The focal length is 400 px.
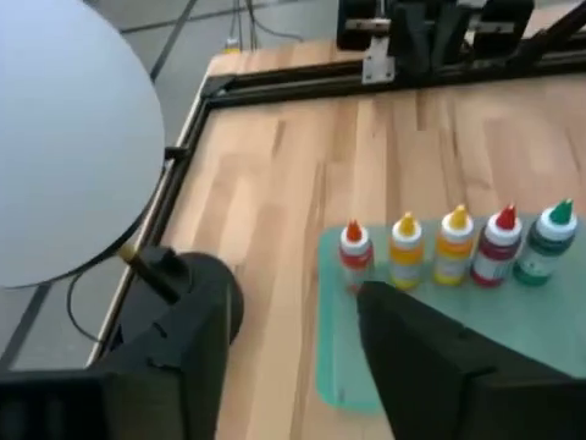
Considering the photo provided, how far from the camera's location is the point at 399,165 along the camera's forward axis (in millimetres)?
559

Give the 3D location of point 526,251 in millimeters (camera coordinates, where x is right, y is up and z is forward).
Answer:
(223, -30, 395)

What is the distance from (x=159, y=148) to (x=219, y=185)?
331 mm

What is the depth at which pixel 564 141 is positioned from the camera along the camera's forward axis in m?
0.530

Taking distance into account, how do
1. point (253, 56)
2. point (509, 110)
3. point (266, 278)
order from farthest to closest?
point (253, 56), point (509, 110), point (266, 278)

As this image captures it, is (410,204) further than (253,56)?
No

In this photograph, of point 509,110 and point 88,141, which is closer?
point 88,141

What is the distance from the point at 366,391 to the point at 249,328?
0.479 ft

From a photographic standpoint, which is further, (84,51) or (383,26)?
(383,26)

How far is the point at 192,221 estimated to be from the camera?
1.887ft

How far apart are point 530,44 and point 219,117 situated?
490mm

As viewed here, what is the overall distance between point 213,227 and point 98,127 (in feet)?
1.074

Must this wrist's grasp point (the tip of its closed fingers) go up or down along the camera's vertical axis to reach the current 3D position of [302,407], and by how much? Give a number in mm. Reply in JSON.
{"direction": "down", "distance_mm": 170}

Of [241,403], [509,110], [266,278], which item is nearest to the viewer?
[241,403]

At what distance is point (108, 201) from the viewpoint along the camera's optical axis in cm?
24.3

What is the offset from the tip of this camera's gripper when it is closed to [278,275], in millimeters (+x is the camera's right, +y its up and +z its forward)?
(-20, -49, 383)

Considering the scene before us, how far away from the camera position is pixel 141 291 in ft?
1.603

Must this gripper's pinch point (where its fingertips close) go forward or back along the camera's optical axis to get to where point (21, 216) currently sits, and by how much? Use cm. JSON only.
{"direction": "forward", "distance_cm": 10.5}

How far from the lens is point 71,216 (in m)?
0.230

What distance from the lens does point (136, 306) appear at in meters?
0.475

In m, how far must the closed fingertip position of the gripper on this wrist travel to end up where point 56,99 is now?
0.209

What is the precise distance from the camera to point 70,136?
0.230 meters

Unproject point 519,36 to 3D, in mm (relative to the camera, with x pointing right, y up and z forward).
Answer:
(230, 187, 420)

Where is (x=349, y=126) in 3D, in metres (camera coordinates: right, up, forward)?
(0.087, 0.145, 0.625)

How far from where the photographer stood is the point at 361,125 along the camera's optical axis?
0.621 m

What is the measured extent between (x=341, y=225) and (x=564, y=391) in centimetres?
47.2
